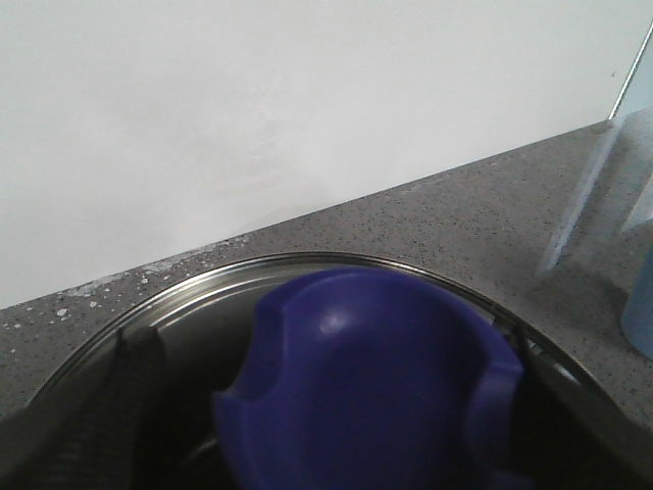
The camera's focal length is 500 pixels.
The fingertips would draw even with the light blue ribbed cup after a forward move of 0.212 meters.
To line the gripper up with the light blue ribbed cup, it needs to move 0.221 meters to the right.
